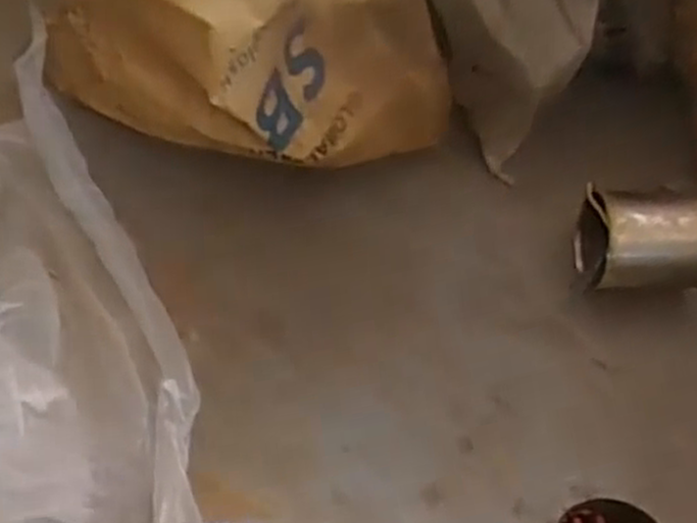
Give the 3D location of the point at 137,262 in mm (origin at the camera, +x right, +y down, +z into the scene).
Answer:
(-209, 1, 791)

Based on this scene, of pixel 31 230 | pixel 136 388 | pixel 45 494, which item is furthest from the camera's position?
pixel 31 230

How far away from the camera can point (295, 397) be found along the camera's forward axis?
76.6 cm

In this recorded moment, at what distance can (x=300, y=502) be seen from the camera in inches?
27.74

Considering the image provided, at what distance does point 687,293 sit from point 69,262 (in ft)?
1.945

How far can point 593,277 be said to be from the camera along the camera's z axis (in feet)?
2.583

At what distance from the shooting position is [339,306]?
806 mm

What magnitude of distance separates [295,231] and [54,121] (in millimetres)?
269

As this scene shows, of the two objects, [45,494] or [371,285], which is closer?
[45,494]

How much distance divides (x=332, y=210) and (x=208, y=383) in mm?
224

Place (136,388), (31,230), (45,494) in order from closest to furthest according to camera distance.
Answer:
(45,494)
(136,388)
(31,230)

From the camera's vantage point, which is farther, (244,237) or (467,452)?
(244,237)

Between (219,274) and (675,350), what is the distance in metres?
0.446

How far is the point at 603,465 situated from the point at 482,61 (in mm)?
401

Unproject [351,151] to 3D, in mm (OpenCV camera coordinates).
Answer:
(1, -108, 823)

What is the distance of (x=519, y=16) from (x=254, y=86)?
27.5cm

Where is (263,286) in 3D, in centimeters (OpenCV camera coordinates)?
(-8.7, 2.7, 83.1)

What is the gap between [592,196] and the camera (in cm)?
79.6

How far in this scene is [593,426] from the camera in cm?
76.9

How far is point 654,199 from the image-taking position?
30.94 inches

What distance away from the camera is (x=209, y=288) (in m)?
0.832

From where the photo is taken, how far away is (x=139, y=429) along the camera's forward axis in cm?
69.9

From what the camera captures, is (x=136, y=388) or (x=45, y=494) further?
(x=136, y=388)
